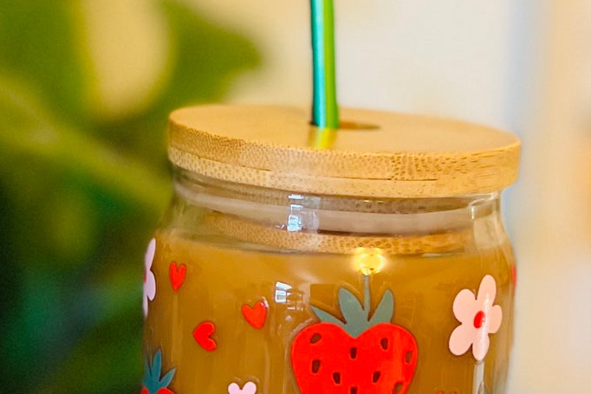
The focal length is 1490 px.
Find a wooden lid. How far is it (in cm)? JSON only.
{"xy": [338, 151], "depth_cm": 27.2}
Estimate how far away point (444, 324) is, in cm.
28.7
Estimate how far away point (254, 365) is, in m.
0.284
